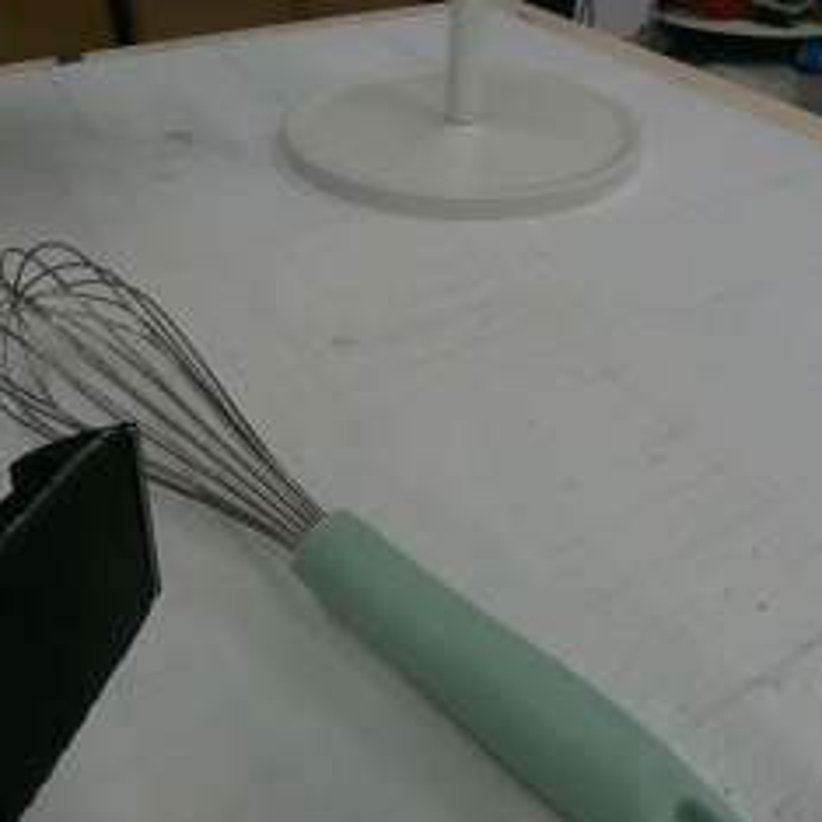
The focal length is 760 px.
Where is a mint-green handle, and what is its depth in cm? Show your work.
Location: (582, 753)
Edge pixels: (484, 742), (549, 659)
Size in pixels = √((549 − 484)² + (742 − 659)²) = 105 px
Real size ≈ 2.3 cm
Depth = focal length × real size ÷ size in pixels = 760 × 2.3 ÷ 105 = 16.6 cm
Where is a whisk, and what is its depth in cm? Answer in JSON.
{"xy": [89, 358], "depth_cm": 29.1}
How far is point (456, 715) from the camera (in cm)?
17.4
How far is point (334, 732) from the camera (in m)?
0.182
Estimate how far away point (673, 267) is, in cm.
34.4
